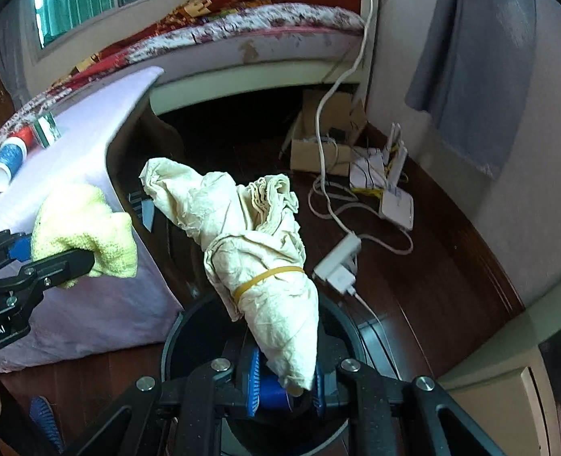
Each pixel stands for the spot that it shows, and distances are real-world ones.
- the point at [340, 330]–the point at [444, 138] distance: 45.5 centimetres.
- the point at [237, 208] z-depth: 10.4 centimetres.
- the point at [444, 138] depth (from camera): 42.7 centimetres.
- distance from camera to the point at [340, 330]: 27.1 centimetres.
